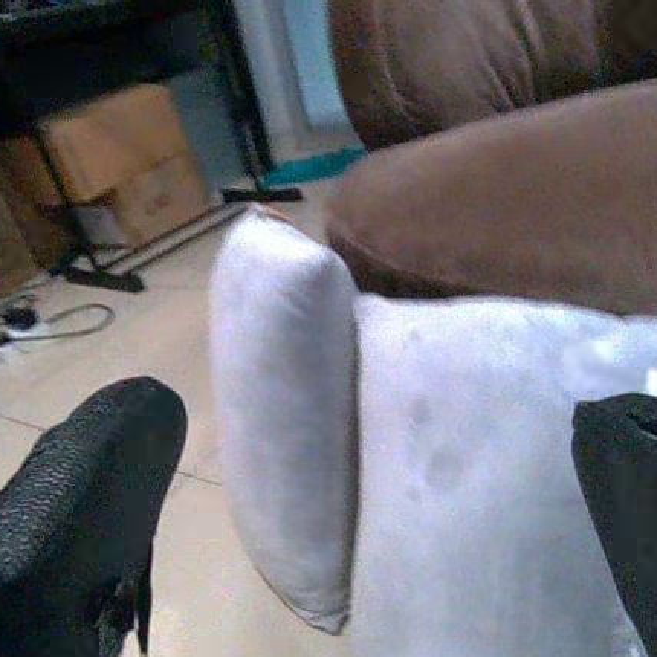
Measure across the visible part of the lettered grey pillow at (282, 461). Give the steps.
True size ≈ 40.0 cm
Endpoints: (281, 597), (284, 221)
Size in pixels = √((284 - 281)² + (597 - 221)²) = 376 px
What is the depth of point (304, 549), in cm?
62.4
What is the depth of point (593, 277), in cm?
39.9
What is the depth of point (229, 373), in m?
0.612
